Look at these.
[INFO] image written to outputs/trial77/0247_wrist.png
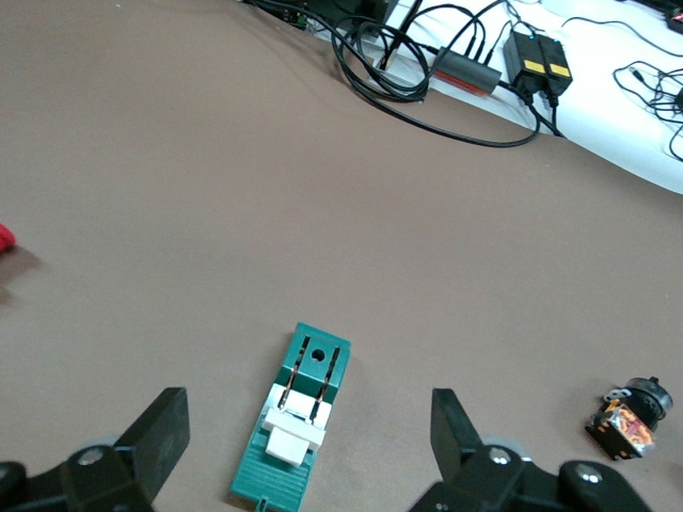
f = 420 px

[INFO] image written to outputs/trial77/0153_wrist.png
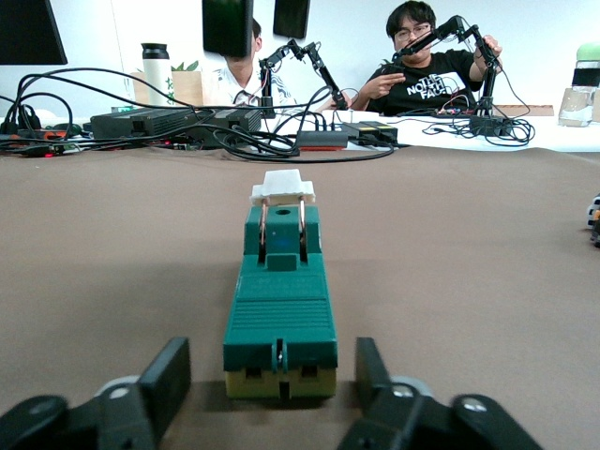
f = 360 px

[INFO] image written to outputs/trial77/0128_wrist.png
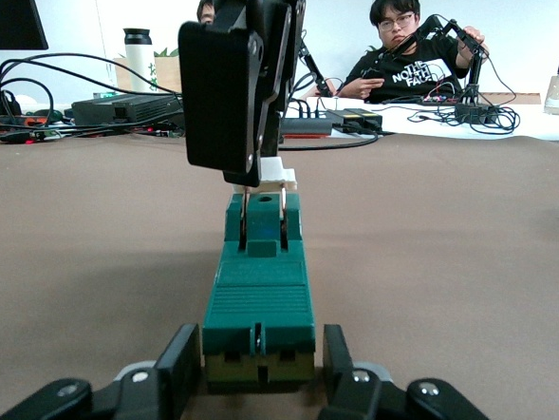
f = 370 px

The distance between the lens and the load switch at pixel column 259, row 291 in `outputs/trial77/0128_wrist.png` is sixteen centimetres.
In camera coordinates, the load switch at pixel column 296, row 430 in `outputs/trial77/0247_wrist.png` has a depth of twenty-five centimetres.
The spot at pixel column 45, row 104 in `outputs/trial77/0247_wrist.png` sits thirty-nine centimetres from the camera.
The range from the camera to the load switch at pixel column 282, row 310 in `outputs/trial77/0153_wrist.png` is fifteen centimetres.
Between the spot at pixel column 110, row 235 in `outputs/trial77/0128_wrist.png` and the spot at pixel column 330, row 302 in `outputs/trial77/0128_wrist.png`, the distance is eighteen centimetres.
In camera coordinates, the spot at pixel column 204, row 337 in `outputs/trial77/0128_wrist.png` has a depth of fourteen centimetres.
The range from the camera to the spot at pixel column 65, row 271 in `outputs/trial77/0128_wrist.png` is twenty-four centimetres.
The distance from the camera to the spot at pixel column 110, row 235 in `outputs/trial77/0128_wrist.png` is twenty-nine centimetres.
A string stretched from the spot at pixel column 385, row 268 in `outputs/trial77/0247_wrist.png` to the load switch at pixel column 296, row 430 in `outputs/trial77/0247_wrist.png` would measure eighteen centimetres.
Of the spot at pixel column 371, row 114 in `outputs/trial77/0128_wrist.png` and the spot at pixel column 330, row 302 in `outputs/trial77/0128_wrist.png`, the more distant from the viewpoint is the spot at pixel column 371, row 114 in `outputs/trial77/0128_wrist.png`.
